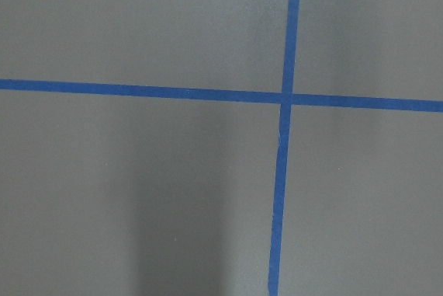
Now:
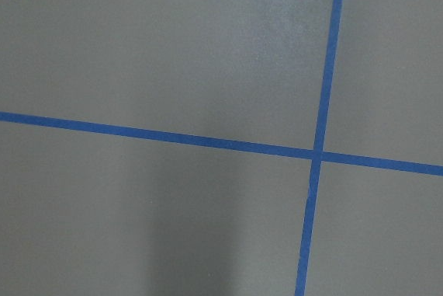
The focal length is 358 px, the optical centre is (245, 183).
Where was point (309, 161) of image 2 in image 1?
[279, 105]
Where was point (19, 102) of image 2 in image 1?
out of view
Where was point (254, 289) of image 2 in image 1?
[225, 251]
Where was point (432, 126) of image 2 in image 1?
[415, 55]
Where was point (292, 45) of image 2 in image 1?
out of view
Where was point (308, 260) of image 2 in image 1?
[283, 216]
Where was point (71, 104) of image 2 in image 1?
[8, 61]
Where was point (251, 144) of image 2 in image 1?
[211, 90]
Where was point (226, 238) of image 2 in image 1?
[191, 199]
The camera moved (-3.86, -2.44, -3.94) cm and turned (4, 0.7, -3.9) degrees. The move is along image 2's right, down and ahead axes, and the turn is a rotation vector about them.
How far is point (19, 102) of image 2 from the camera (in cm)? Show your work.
Match in image 1: out of view, so can't triangulate
Depth by eye ≈ 40.3 cm
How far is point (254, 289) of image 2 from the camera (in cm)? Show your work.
Match in image 1: (225, 251)
Lens distortion: small
Corrected for the turn = (225, 251) rotated by (-4, -0.7, 3.9) degrees = (215, 276)
Shift in x = 215 - 254 = -39 px
Pixels from centre = 215 - 245 = -30 px
Depth = (focal length * move right - pixels from centre * move ahead) / shift = (358 * (-3.86) - (-30) * (-3.94)) / (-39) = (-1381.88 - 118.2) / (-39) = -1500.08 / (-39) = 38.5 cm
